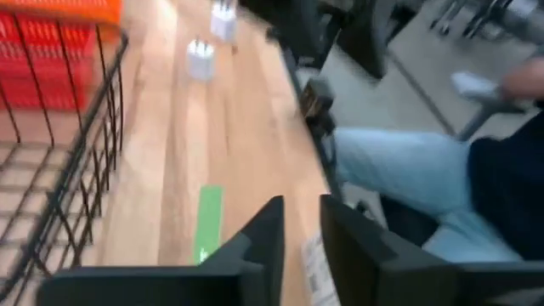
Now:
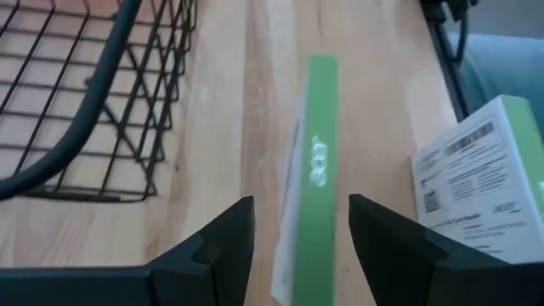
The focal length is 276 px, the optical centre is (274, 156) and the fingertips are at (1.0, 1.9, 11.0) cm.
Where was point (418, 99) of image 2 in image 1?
[305, 197]
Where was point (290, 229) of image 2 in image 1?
out of view
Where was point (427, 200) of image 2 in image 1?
[311, 281]
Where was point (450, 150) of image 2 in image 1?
[318, 243]
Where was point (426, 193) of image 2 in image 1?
[310, 275]
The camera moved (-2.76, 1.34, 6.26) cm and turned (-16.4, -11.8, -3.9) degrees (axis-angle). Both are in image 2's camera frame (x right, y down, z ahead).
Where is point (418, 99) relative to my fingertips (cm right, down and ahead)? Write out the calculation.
Same point in image 1: (305, 197)
Lens distortion: small
Corrected for the turn = (305, 197) rotated by (16.4, 11.8, 3.9) degrees = (365, 121)
Parallax in x = 365 - 418 = -53 px
Pixels from centre = 365 - 274 = 91 px
Depth = (focal length × move right - pixels from centre × move ahead) / parallax = (276 × (-2.76) - 91 × 6.26) / (-53) = (-761.76 - 569.66) / (-53) = -1331.42 / (-53) = 25.1 cm
Right of the camera = (x - centre x) × depth / focal length = (418 - 274) × 25.1 / 276 = 13.1 cm
Down from the camera = (y - centre y) × depth / focal length = (99 - 156) × 25.1 / 276 = -5.2 cm
Offset = (right, down, depth) - fingertips = (13.1, -5.2, 25.1) - (1.0, 1.9, 11.0) = (12.1, -7.1, 14.1) cm
Between the fingers? no
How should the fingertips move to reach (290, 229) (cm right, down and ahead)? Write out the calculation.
Same point in image 1: out of view, so can't triangulate
Depth ≈ 11.0 cm
Right of the camera = (x - centre x) × depth / focal length = (290 - 274) × 11.0 / 276 = 0.6 cm
Down from the camera = (y - centre y) × depth / focal length = (229 - 156) × 11.0 / 276 = 2.9 cm
Offset = (right, down, depth) - fingertips = (0.6, 2.9, 11.0) - (1.0, 1.9, 11.0) = (-0.4, 1.0, 0.0) cm
Between the fingers? yes
